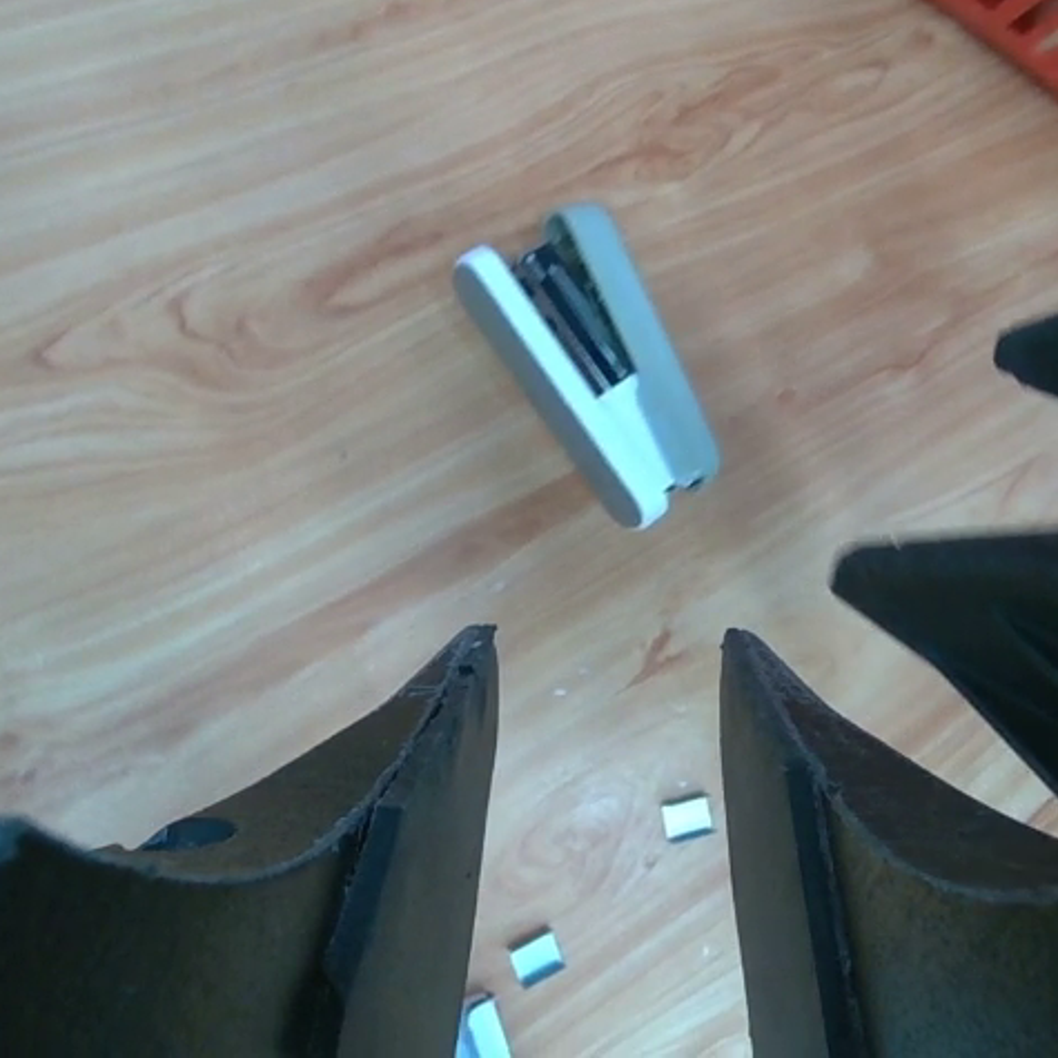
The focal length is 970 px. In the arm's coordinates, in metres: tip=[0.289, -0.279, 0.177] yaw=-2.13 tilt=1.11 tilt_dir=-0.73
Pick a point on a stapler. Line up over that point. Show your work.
Stapler: pixel (562, 312)
Where the gripper would land: (435, 680)
Offset right in the picture ~ 0.031 m
Offset up in the picture ~ 0.118 m
Picture right, in the arm's axes = (cos(yaw), sin(yaw)) = (cos(-2.13), sin(-2.13)) = (-0.531, -0.848)
Picture up, in the arm's axes = (-sin(yaw), cos(yaw)) = (0.848, -0.531)
Move = offset right * picture right + offset up * picture up = 0.031 * (-0.531, -0.848) + 0.118 * (0.848, -0.531) = (0.084, -0.089) m
Goal = tip + move = (0.289, -0.279) + (0.084, -0.089) = (0.373, -0.368) m
Distance to move = sqrt(0.084**2 + (-0.089)**2) = 0.122 m
Lined up already (within 0.02 m)? 0.122 >= 0.02, so no
